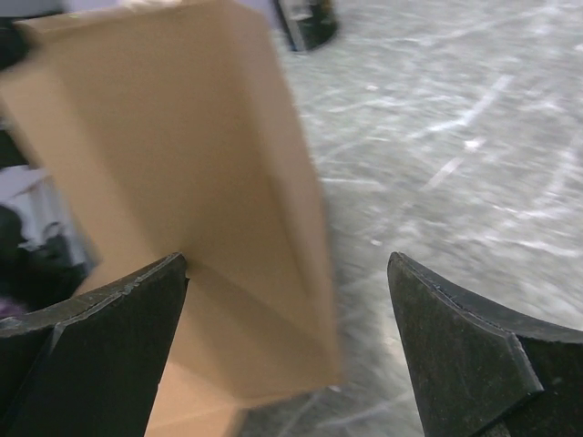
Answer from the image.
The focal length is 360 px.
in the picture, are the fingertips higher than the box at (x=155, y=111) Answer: no
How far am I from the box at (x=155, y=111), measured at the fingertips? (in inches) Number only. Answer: 3.0
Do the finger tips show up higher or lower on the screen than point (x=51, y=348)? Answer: higher
